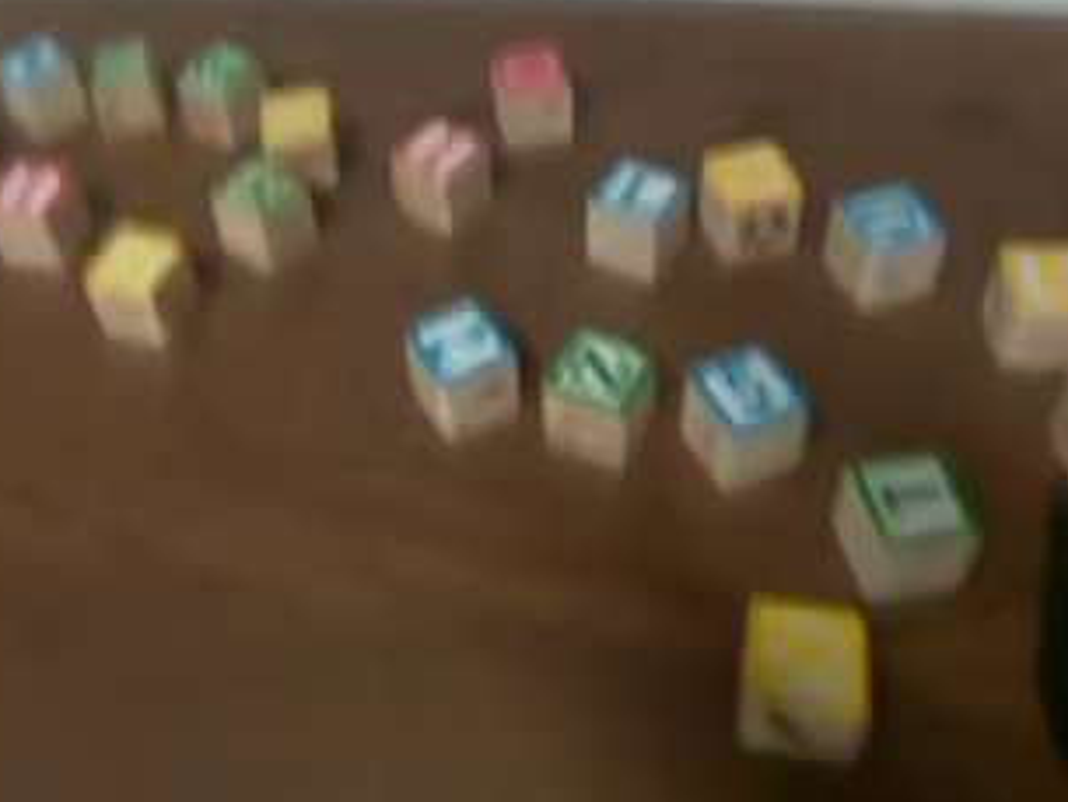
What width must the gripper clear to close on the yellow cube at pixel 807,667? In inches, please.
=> roughly 1.3 in
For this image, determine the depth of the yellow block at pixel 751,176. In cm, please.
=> roughly 44.3 cm
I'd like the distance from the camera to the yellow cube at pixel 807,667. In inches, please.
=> roughly 12.1 in
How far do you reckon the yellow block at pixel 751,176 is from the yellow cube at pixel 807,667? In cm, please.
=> roughly 19.8 cm
